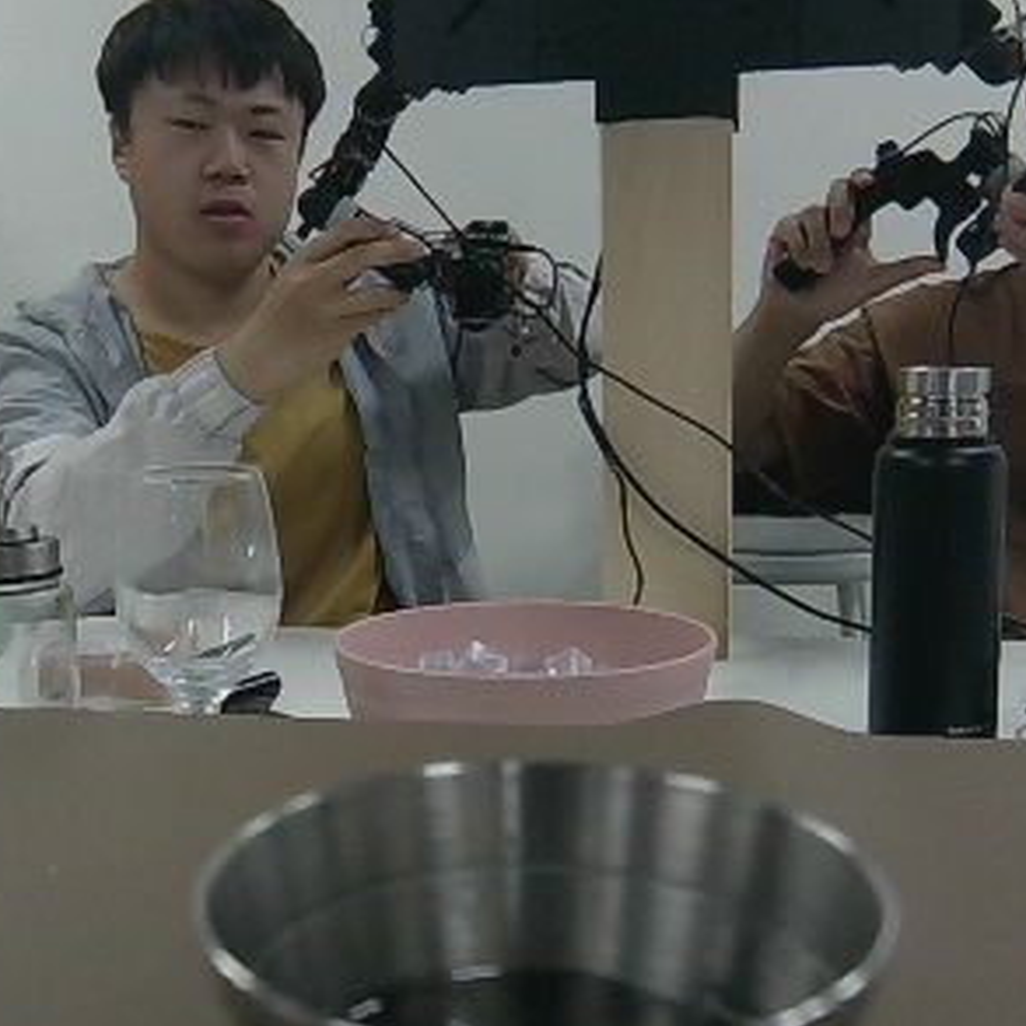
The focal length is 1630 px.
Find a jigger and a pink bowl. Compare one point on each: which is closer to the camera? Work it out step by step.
Jigger: pixel (516, 926), depth ≈ 25.2 cm
Pink bowl: pixel (383, 681), depth ≈ 77.1 cm
Compare the depths: 25.2 < 77.1
Closer to the camera: jigger
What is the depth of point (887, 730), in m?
0.93
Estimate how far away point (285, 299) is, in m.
1.24
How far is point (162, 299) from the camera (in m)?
1.49
